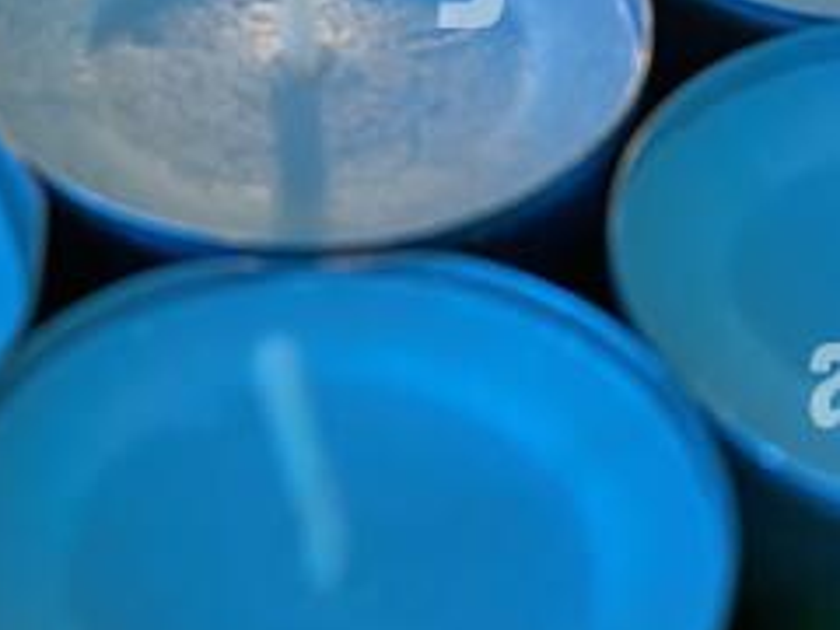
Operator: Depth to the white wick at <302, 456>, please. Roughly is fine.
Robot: about 19 cm
